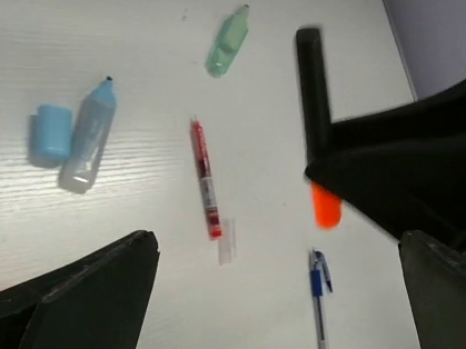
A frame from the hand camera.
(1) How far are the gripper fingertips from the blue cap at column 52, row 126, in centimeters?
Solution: 25.1
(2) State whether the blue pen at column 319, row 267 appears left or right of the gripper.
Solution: right
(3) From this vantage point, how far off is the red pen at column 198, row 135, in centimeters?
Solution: 42.3
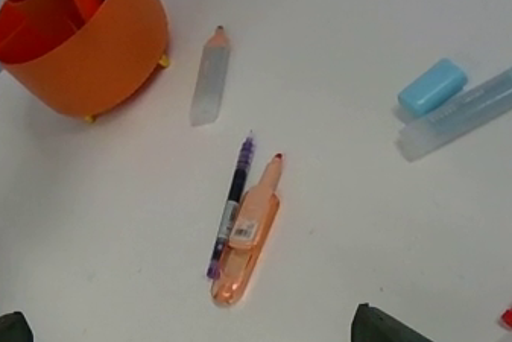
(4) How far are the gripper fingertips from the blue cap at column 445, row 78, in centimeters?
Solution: 30.7
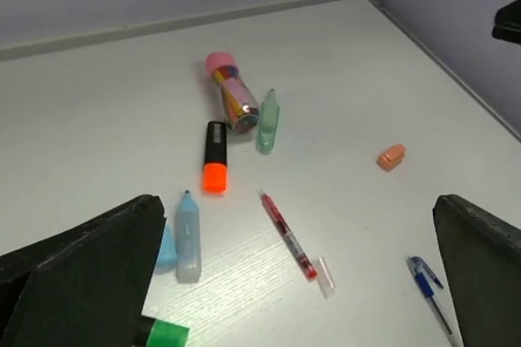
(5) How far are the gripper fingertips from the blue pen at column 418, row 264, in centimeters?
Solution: 44.0
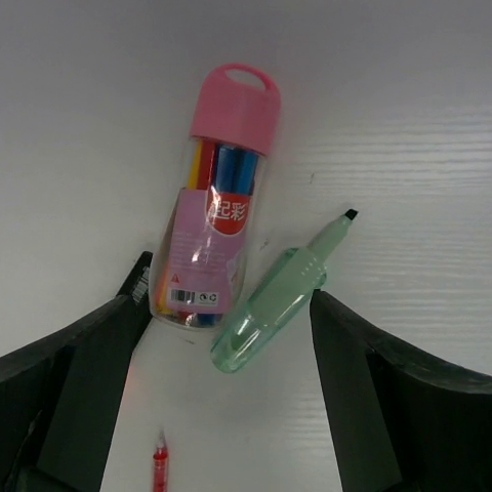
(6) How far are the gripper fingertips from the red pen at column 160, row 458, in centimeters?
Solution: 16.0
